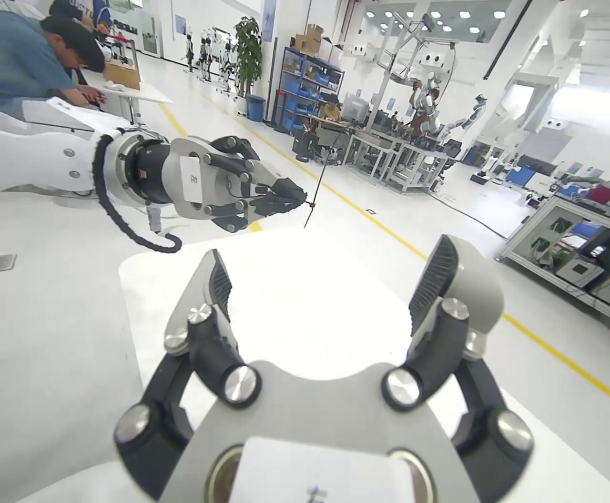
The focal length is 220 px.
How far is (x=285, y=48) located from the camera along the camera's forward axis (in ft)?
13.978

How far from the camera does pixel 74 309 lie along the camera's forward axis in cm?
96.3

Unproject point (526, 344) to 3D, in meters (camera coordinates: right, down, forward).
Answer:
(1.615, 0.864, 1.687)

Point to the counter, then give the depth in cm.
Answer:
(296, 306), 53.2 cm

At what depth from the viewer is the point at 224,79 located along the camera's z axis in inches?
224.67

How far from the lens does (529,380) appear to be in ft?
4.628

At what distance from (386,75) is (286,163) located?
2.497 metres

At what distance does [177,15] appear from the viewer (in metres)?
5.198

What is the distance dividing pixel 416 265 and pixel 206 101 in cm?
558.8

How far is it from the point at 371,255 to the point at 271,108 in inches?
175.60

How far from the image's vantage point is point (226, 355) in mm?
67

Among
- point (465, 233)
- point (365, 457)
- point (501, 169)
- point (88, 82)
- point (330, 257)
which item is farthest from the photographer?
point (501, 169)

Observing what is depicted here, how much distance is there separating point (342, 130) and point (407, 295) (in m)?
3.475

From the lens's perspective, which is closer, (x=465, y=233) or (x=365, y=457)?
(x=365, y=457)

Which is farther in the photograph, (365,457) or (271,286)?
(271,286)

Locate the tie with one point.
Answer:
(312, 205)

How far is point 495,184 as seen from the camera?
5890 mm

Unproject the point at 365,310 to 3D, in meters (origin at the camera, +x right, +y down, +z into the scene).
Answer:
(0.116, 0.208, 0.585)

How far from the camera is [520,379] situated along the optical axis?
1.405m
